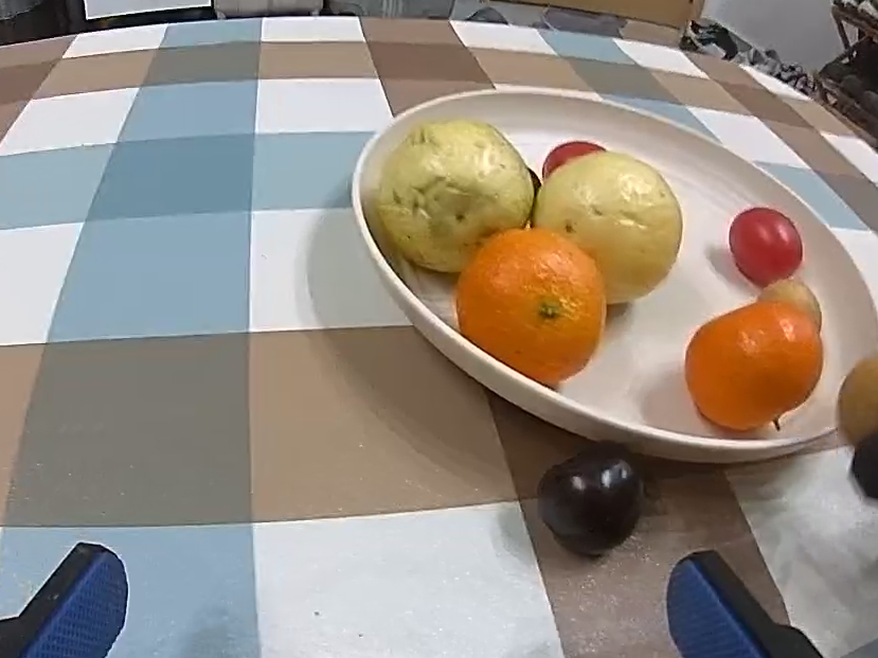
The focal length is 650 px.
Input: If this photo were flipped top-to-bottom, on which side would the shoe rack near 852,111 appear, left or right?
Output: right
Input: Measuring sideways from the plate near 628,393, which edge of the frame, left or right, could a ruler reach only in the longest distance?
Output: left
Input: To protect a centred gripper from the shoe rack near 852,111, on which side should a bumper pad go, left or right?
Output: right
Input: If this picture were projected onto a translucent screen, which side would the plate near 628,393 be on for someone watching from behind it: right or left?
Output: left
